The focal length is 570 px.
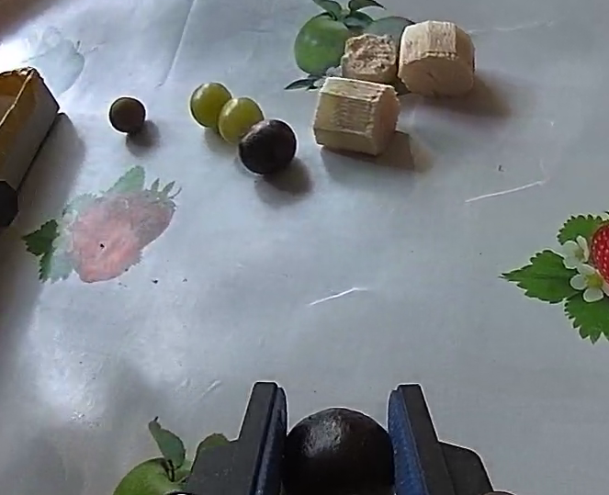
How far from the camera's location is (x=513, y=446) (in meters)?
0.167

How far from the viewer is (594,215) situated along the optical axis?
21.1 cm

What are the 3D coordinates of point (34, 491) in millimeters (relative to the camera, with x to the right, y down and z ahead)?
(-113, 100, 200)

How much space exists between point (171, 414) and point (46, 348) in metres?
0.082

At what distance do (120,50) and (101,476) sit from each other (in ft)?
0.938

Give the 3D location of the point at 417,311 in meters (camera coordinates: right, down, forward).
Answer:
(0.042, 0.024, 0.209)

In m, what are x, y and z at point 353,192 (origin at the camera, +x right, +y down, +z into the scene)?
(0.022, -0.025, 0.256)

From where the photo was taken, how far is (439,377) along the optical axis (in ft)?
0.623

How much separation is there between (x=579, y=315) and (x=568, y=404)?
0.117 feet

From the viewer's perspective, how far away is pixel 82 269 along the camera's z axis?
270 millimetres

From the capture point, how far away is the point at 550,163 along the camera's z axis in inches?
9.21

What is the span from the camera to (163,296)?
0.247 m

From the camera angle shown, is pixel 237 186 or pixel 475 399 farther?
pixel 237 186

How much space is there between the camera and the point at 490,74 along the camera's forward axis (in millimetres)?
277

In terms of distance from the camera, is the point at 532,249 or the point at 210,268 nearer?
the point at 532,249

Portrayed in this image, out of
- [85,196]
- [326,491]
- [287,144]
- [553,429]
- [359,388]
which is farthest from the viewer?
[85,196]

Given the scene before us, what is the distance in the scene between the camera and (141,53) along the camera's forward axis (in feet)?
1.175

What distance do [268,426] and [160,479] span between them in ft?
0.365

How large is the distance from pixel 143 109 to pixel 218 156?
64 mm

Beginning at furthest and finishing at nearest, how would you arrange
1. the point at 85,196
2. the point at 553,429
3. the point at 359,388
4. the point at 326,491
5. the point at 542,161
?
the point at 85,196 > the point at 542,161 > the point at 359,388 > the point at 553,429 > the point at 326,491

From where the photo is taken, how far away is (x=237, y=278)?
24.3 cm
